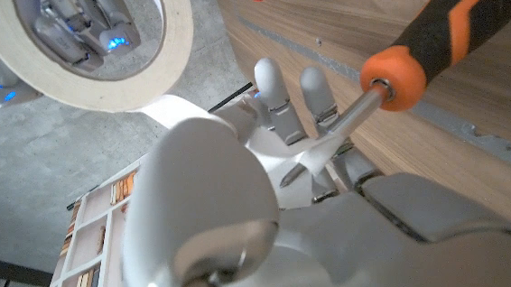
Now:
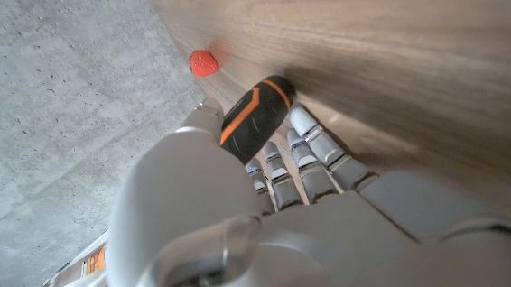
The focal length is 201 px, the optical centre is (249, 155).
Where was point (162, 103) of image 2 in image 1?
[194, 50]
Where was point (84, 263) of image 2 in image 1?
[113, 186]
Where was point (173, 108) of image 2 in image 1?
[203, 57]
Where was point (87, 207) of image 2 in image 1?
[115, 140]
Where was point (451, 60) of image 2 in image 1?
out of view
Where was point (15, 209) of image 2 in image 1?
[55, 130]
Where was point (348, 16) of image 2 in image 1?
out of view
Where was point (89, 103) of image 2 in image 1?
hidden
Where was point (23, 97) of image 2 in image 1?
hidden
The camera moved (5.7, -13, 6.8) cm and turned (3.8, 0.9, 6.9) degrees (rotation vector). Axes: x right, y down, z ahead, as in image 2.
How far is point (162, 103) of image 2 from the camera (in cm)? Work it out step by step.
In image 1: (194, 50)
Lens distortion: small, but non-square pixels can throw off triangulation
Estimated depth ~ 80.7 cm
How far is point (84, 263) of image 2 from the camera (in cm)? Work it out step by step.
In image 1: (113, 186)
Lens distortion: small, but non-square pixels can throw off triangulation
Estimated depth ~ 74.2 cm
